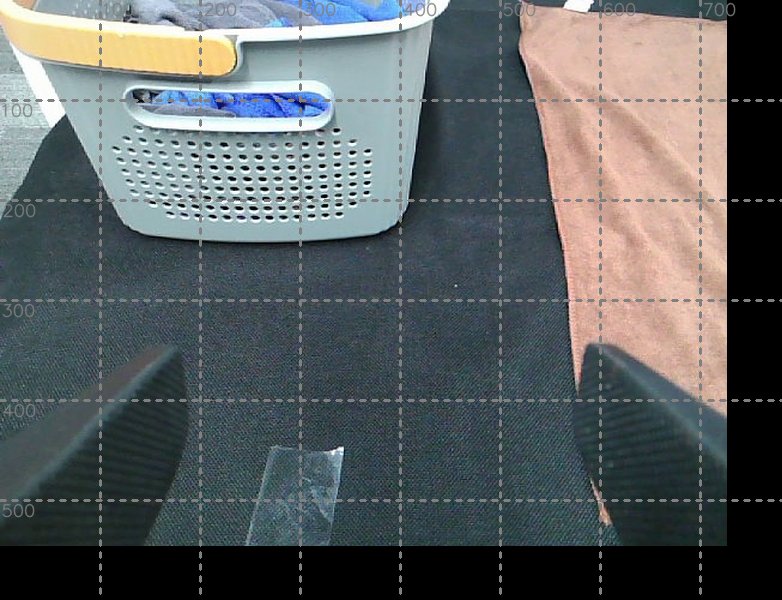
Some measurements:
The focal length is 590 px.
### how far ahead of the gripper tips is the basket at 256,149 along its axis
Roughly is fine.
approx. 0.27 m

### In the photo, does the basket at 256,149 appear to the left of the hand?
yes

